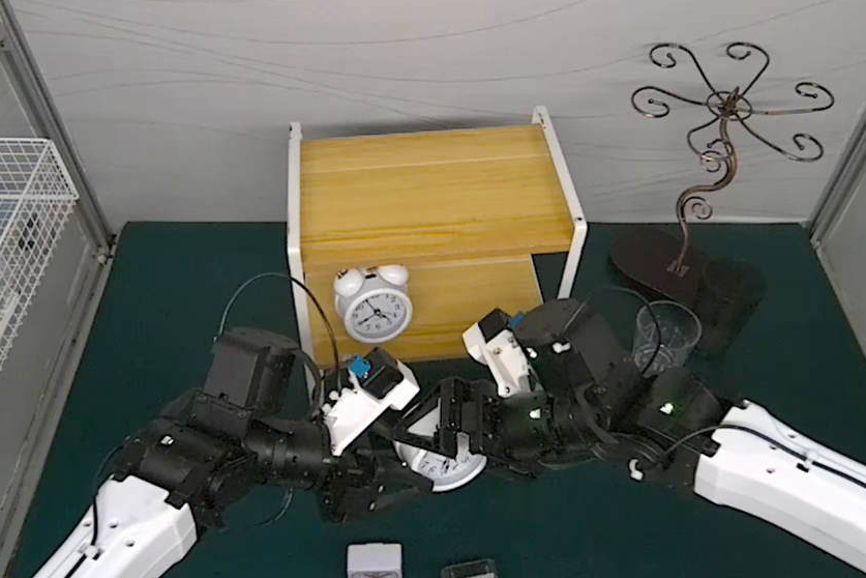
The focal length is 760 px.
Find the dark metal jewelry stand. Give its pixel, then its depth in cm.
(722, 295), 100.6 cm
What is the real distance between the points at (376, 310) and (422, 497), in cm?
24.9
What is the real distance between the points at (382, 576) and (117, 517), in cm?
40.8
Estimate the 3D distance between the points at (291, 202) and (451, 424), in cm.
28.8
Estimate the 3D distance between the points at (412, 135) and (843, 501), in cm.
58.6
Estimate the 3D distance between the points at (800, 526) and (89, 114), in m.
1.02
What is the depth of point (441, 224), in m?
0.79
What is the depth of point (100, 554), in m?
0.48
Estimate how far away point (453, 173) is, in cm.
83.7
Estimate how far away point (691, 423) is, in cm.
53.4
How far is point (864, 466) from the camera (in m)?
0.49
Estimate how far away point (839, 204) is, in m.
1.21
